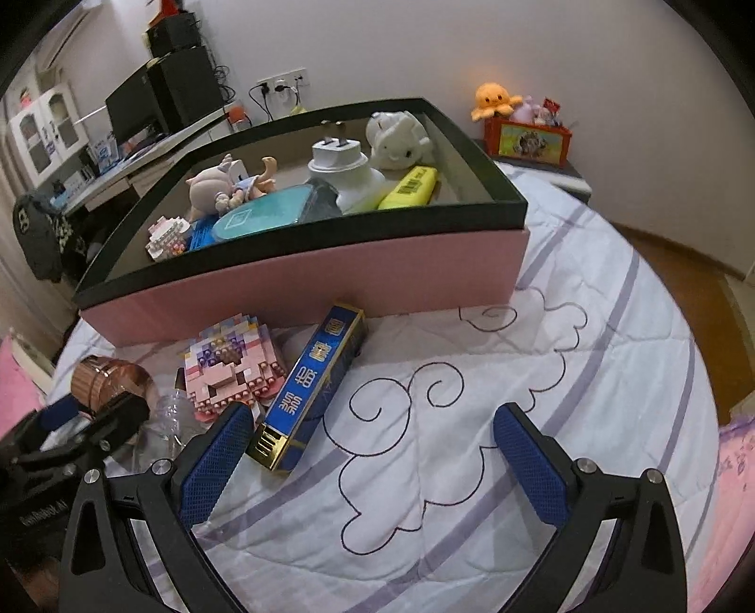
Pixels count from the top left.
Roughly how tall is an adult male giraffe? About 5 to 5.5 metres.
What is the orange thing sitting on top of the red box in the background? It's an orange plush toy that looks like an octopus.
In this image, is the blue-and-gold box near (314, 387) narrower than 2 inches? Yes.
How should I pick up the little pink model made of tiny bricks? Gently, so the bricks don't come apart.
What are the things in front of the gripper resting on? A white quilted cloth with purple-grey stripes.
